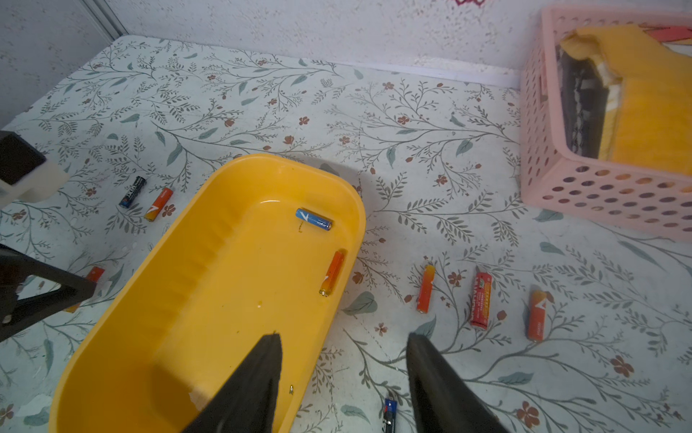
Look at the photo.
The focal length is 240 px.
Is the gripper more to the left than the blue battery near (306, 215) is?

Nope.

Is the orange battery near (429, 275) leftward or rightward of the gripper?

Right for the orange battery near (429, 275).

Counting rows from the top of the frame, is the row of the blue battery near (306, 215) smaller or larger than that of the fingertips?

The row number is smaller for the blue battery near (306, 215).

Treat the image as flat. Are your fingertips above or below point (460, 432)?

In the image, the fingertips are above point (460, 432).

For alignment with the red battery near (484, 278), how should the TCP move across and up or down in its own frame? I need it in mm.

Move 133 mm right and 68 mm down.

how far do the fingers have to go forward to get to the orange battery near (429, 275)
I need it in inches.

Still 5 in.

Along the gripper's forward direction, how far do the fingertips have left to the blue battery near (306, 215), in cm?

Something like 19 cm.

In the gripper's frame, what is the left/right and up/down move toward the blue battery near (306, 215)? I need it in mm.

It's 44 mm left and 40 mm down.

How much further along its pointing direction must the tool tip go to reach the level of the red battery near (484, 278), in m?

0.12 m.

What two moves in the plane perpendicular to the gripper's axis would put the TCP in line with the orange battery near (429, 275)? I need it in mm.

You'd move 84 mm right and 72 mm down.

